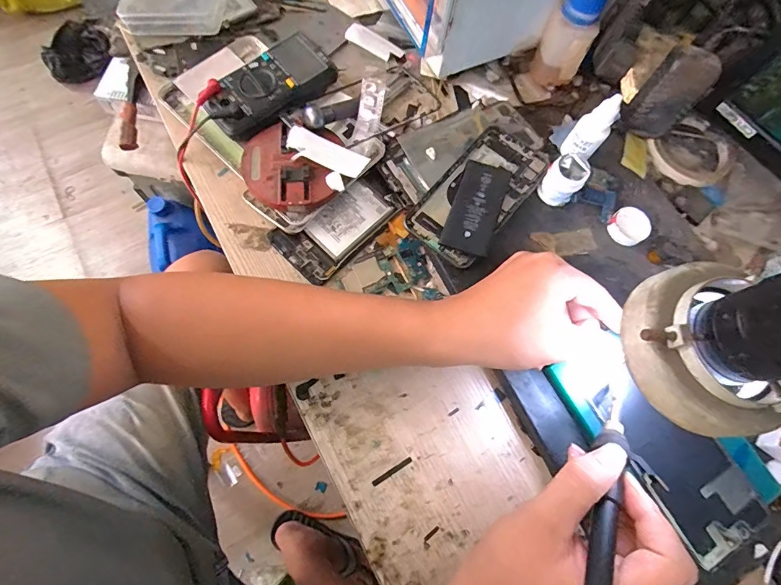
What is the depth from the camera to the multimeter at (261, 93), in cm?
40.3
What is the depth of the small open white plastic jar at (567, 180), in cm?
38.1
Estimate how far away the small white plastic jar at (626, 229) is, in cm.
38.8
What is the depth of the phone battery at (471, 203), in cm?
37.8
